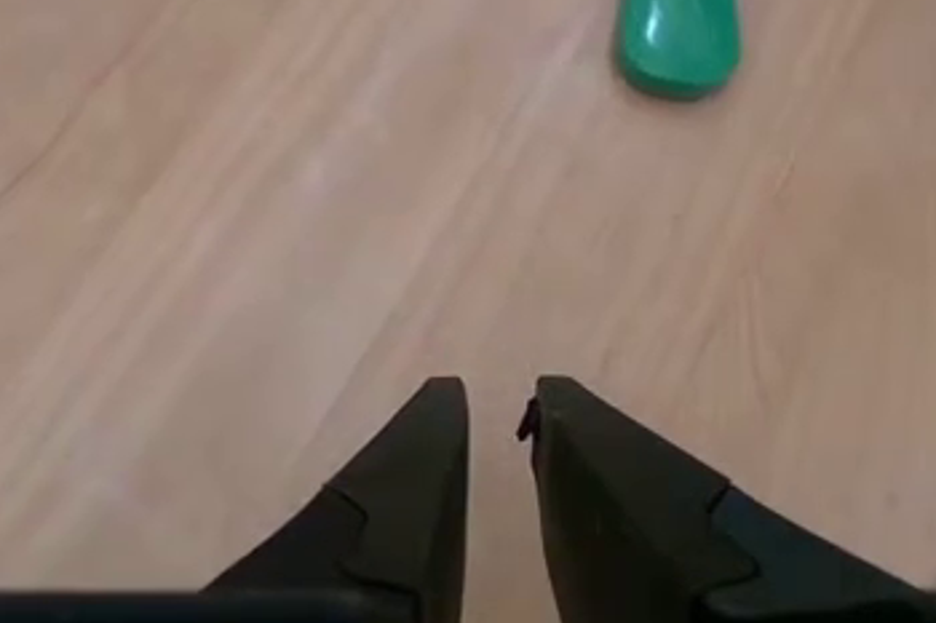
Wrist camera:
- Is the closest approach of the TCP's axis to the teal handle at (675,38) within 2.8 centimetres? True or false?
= False.
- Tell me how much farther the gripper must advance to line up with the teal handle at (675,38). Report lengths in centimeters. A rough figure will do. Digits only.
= 7
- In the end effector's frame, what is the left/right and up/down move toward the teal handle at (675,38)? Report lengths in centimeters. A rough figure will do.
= right by 4 / up by 4
